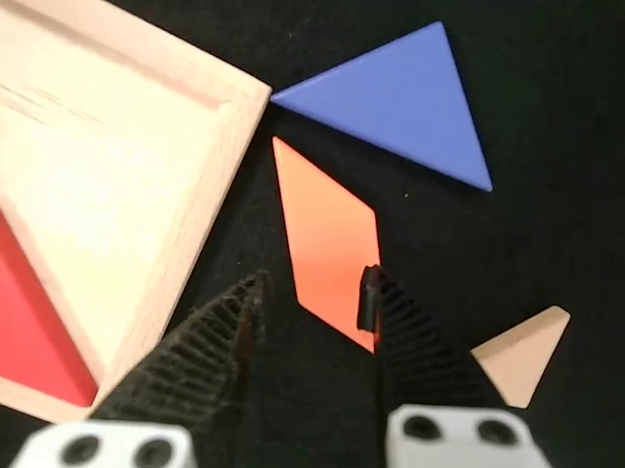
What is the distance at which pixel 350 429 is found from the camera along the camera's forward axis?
0.154m

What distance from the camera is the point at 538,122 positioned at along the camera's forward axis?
131 millimetres

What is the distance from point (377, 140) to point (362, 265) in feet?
0.121

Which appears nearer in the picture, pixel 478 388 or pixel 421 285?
pixel 478 388

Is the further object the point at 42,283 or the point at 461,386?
the point at 42,283

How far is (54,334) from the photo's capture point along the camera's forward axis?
13.3 centimetres

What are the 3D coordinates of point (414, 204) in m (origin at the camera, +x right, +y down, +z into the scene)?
(0.033, -0.007, 0.135)

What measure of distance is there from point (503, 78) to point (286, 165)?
6.7 cm

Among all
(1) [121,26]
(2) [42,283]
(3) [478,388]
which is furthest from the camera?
(2) [42,283]

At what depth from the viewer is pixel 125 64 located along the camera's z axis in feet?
0.393

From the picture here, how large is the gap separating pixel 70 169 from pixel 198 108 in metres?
0.041

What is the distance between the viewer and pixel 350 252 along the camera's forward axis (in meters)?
0.132

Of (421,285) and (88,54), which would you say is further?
(421,285)

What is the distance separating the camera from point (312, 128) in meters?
0.128

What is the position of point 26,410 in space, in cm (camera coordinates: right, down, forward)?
(-8.9, 5.9, 14.1)

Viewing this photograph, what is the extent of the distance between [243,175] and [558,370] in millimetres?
125

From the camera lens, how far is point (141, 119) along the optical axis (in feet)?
0.406

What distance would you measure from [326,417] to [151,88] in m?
0.119

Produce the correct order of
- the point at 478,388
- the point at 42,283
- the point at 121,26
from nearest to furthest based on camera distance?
the point at 478,388, the point at 121,26, the point at 42,283

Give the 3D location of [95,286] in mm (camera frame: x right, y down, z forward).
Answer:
(-64, 18, 135)

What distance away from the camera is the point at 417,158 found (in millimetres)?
124

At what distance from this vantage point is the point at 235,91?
11.8 cm

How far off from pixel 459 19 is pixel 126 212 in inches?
4.28
